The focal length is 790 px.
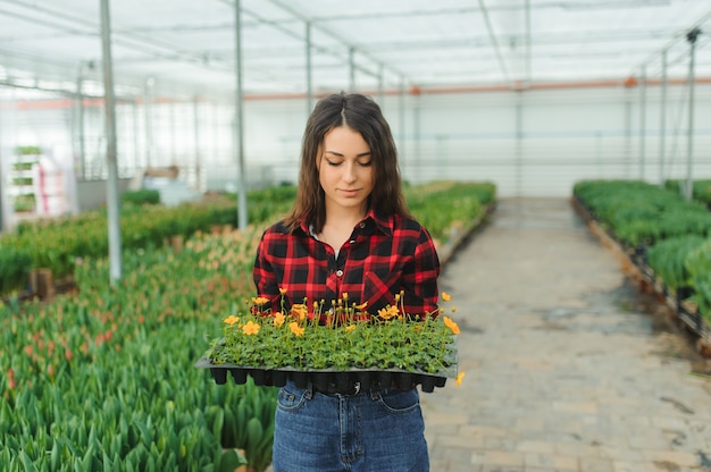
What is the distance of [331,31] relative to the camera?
12031mm

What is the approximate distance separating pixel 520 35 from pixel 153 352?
10.8 metres

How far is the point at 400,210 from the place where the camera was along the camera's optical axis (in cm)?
184

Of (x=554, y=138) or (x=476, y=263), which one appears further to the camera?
(x=554, y=138)

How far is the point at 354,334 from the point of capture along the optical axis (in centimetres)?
177

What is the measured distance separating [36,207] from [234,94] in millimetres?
7225

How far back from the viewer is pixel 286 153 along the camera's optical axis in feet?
84.0

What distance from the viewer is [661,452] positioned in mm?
3500

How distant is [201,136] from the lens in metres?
25.6

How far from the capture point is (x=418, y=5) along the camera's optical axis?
9.98 meters

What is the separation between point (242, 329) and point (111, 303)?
101 inches

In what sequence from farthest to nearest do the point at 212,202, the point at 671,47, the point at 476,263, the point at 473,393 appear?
1. the point at 671,47
2. the point at 212,202
3. the point at 476,263
4. the point at 473,393

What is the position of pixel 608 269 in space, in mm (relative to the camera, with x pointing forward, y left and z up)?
(9047, -2888, -383)

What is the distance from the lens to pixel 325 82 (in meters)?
20.7

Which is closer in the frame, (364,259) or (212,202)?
(364,259)

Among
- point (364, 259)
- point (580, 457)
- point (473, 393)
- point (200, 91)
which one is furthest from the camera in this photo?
point (200, 91)

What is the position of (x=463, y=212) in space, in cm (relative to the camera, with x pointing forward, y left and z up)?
(1175, -161, 35)

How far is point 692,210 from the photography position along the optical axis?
9.40 meters

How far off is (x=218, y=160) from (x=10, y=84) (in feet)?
52.7

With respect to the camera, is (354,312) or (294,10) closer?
(354,312)

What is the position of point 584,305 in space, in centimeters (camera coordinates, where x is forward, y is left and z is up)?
(694, -201, -61)

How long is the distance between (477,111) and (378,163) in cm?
2281

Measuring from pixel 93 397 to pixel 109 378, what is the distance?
25 cm
